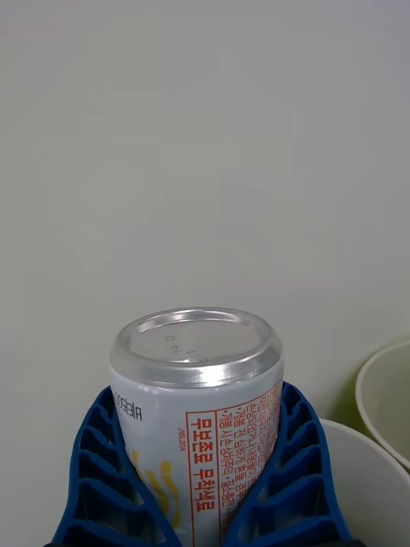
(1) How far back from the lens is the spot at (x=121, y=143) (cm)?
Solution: Close to 24 cm.
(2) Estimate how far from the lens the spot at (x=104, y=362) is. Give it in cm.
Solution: Roughly 28 cm.
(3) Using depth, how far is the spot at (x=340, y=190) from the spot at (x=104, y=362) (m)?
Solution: The distance is about 0.28 m.
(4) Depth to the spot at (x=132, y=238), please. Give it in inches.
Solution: I'd estimate 10 in.
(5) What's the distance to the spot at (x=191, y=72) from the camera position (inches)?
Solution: It's about 10 in away.
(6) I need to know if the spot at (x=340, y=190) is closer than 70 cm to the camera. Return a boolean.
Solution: True
